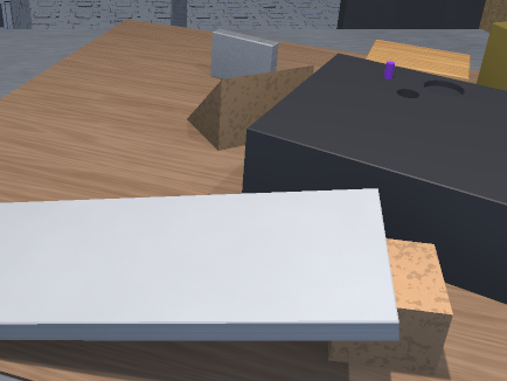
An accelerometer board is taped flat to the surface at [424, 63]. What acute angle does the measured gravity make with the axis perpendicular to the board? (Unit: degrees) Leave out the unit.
1
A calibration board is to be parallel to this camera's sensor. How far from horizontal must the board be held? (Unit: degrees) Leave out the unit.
57
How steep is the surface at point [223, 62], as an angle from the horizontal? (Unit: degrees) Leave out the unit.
90
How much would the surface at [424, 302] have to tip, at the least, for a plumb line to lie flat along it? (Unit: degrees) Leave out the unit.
90
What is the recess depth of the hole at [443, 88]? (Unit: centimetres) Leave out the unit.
0.4
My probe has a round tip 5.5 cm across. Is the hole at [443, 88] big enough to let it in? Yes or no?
No.
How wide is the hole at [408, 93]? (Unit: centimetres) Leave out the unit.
1.4
